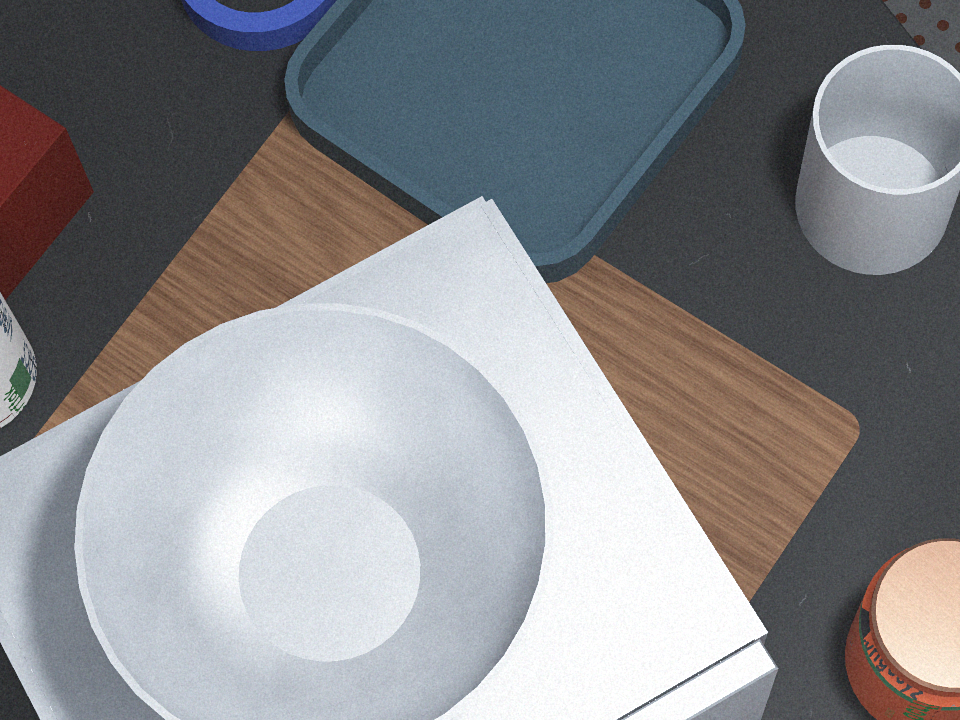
> Depth ordering question: the tray @ x=514, y=105 in front of the bowl @ x=314, y=523 relative to the camera?
No
> Depth ordering question: the surface at x=577, y=454 in front of the surface at x=624, y=337 relative to the camera?
Yes
> Depth ordering question: the surface at x=17, y=662 in front of the surface at x=851, y=169 relative to the camera?
Yes
> Quick check: how far is the tray @ x=514, y=105 from the bowl @ x=314, y=523?
1.6 feet
> Could you estimate how far the surface at x=258, y=298 is from the camera?
4.7 feet
> From where this photo was taken, how far away is the surface at x=250, y=197?
4.8 feet
